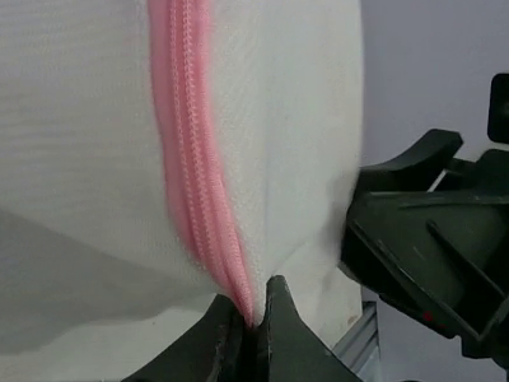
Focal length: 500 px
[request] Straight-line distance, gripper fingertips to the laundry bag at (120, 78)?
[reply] 7 centimetres
